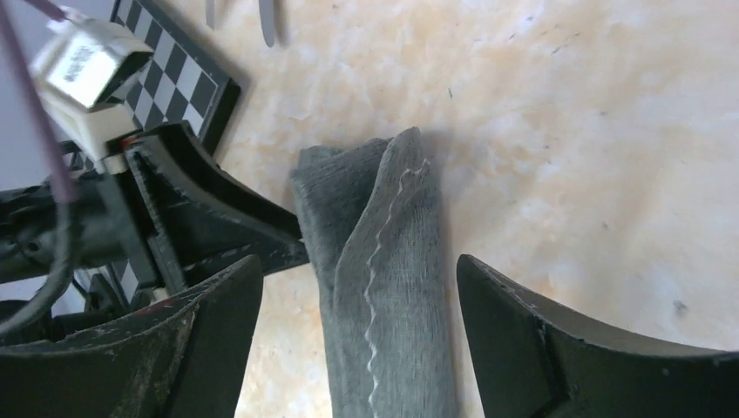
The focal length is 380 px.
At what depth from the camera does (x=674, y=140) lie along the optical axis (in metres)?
0.164

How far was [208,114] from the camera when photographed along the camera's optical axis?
0.352m

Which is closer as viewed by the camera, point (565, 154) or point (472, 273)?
point (472, 273)

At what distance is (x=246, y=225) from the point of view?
0.232 meters

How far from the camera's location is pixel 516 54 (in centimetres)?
20.6

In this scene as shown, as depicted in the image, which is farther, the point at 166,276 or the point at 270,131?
the point at 270,131

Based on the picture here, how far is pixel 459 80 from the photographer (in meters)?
0.226

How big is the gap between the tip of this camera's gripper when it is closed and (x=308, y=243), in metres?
0.077

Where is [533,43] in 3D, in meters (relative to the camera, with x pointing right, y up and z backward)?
(0.088, 0.091, -0.201)

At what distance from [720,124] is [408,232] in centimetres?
14.7

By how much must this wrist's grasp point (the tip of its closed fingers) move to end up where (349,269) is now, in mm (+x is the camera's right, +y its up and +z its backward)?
(-7, -12, -64)

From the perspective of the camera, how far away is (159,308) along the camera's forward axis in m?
0.091

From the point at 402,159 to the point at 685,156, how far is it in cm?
12.9

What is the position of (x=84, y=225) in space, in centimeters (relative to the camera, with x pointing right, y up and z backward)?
(-16.5, -0.8, -21.5)

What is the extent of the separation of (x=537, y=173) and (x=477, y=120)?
0.151 ft

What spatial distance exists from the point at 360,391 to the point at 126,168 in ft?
0.608

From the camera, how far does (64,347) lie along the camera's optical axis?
65 mm

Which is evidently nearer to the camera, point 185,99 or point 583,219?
point 583,219

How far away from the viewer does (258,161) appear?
0.338 meters

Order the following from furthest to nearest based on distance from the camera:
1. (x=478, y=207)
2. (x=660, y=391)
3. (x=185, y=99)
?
(x=185, y=99), (x=478, y=207), (x=660, y=391)

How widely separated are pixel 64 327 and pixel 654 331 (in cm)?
56.4

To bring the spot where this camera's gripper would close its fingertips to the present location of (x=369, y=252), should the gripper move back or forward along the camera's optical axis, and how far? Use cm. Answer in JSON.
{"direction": "forward", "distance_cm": 6.4}

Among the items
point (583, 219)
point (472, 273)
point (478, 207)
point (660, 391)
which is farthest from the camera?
point (478, 207)

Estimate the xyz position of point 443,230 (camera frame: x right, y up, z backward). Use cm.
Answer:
(4.4, -1.1, -22.9)

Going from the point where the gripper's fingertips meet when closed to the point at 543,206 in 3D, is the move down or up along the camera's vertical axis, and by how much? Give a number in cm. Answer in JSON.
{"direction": "up", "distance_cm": 2.3}

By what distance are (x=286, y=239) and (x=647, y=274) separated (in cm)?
19.4

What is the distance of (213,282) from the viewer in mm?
109
